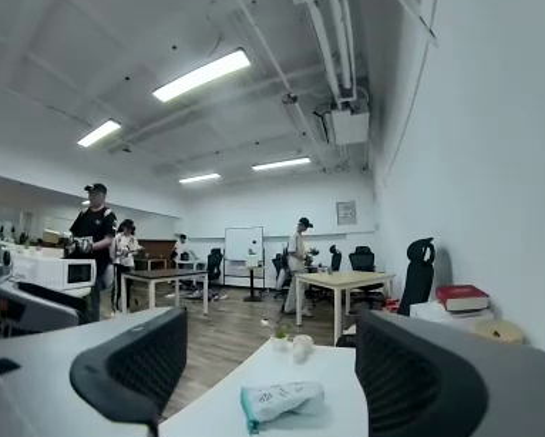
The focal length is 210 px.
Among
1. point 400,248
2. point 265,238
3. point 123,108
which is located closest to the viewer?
point 400,248

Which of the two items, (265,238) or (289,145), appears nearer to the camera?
(289,145)

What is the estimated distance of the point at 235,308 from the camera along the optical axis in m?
4.000

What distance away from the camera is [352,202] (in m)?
5.093

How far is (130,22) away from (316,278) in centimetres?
411.5

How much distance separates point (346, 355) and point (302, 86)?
3.252 m

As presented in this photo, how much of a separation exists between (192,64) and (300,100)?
173.8cm

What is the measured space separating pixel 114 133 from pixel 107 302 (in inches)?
140.35

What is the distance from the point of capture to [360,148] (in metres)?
4.312

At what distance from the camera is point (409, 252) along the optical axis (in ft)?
4.502

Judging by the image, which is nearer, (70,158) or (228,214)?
(70,158)

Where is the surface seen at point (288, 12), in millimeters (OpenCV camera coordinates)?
(194, -2341, 1843)

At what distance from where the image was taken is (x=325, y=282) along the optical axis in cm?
246.4

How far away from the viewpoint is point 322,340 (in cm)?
247.6

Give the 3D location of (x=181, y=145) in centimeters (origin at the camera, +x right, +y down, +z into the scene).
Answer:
(-212.9, -168.3, 461.8)

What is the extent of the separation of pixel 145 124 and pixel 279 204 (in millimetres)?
3772

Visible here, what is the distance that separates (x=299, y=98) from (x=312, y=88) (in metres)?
0.418

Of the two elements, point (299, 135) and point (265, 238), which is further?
point (265, 238)

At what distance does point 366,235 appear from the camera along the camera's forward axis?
4.885 m

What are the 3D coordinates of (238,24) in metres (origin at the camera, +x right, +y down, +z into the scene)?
(-0.401, -2.318, 2.002)

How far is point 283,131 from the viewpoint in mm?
4153

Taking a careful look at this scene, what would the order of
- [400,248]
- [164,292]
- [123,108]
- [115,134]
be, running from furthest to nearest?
[164,292], [115,134], [123,108], [400,248]

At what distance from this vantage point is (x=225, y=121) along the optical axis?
3804mm
